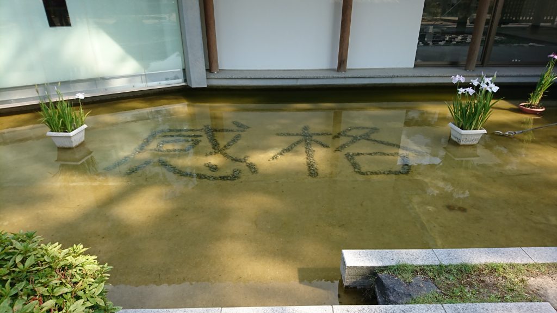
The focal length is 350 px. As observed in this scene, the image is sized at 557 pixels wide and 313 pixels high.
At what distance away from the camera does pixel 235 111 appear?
5180mm

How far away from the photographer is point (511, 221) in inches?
105

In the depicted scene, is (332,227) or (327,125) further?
(327,125)

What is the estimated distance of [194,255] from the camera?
2.35 m

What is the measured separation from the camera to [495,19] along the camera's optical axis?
6.36 meters

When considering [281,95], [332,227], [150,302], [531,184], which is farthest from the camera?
[281,95]

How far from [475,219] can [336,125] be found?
90.1 inches

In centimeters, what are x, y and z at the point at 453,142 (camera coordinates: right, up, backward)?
(208, 16, -410)

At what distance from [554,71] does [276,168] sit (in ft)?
19.6

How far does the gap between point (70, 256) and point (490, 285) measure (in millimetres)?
2097

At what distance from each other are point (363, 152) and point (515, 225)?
5.20 ft

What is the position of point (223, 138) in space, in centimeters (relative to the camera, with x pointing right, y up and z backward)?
(-66, 21, -419)

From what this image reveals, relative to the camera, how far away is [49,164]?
11.7 feet

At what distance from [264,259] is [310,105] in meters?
3.60

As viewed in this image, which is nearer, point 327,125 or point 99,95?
point 327,125

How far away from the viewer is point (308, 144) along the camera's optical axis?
4051 mm

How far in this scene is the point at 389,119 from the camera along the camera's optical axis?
4887 millimetres

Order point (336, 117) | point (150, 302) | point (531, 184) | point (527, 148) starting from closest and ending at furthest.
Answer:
point (150, 302) → point (531, 184) → point (527, 148) → point (336, 117)

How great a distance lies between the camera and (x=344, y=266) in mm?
2057

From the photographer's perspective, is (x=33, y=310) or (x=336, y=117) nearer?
(x=33, y=310)

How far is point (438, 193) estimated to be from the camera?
10.0 feet

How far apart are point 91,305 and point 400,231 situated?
6.70ft

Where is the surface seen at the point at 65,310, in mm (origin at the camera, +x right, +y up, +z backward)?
(-769, -555, -1246)
